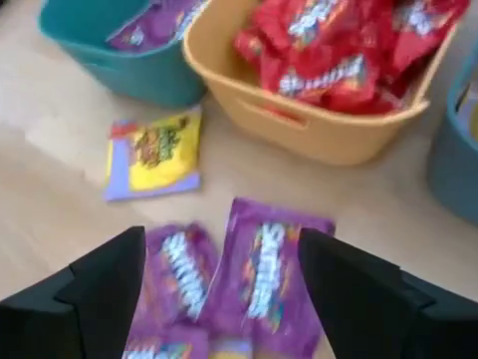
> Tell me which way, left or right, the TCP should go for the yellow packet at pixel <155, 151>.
left
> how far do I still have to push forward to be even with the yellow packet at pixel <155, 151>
15.5 centimeters
